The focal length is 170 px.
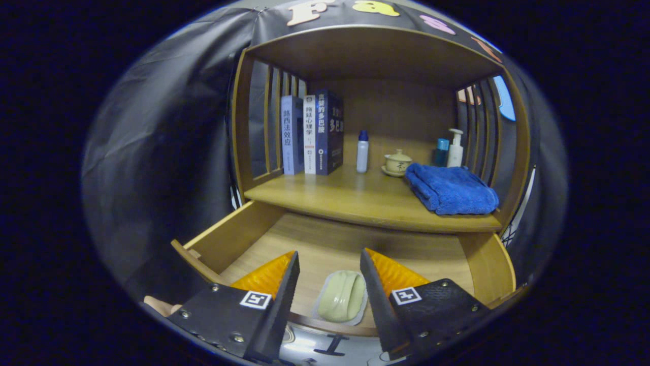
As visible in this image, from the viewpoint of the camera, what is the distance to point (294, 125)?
39.5cm

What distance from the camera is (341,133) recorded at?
0.505 m

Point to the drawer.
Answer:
(239,236)

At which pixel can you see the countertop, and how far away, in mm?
[355, 201], 292 mm

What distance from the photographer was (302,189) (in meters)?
0.343

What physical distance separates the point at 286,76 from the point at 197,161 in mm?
439

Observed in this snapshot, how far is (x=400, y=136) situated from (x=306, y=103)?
1.043 ft

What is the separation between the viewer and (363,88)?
45.3cm

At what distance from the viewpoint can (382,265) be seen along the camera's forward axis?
4.26 inches

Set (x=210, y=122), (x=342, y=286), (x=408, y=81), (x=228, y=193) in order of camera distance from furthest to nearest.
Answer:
(x=228, y=193) > (x=210, y=122) > (x=408, y=81) > (x=342, y=286)

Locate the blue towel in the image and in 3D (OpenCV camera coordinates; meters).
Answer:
(449, 187), at (0.201, -0.004, 0.224)

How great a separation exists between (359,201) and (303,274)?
182 millimetres

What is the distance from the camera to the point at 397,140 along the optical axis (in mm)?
494

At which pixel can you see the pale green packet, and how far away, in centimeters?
(342, 296), 17.9 centimeters

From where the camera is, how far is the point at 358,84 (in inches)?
17.72

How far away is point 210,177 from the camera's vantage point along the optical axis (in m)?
0.507

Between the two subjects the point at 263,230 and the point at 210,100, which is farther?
the point at 210,100

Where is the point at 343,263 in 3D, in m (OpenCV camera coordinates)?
(0.027, 0.158, 0.283)

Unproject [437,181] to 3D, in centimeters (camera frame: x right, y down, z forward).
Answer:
(19.0, -1.6, 24.5)

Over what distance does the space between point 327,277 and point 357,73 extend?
24.11 inches
